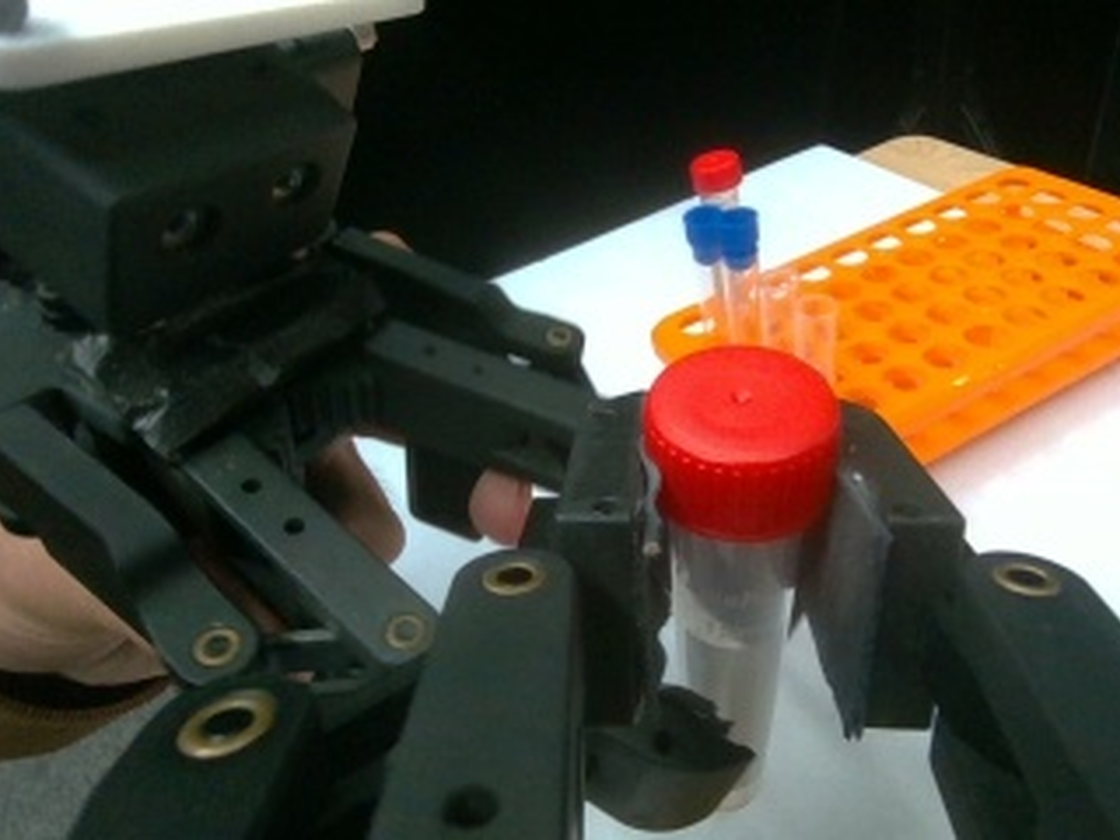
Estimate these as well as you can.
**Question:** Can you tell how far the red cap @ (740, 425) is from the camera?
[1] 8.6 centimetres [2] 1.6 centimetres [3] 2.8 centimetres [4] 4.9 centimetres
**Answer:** [1] 8.6 centimetres

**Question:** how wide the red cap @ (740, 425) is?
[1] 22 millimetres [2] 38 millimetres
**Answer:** [1] 22 millimetres

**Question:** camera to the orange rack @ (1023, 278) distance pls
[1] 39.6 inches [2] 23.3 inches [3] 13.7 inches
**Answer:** [3] 13.7 inches

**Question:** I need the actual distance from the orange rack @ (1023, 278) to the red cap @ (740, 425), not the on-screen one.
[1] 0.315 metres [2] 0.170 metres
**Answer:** [1] 0.315 metres

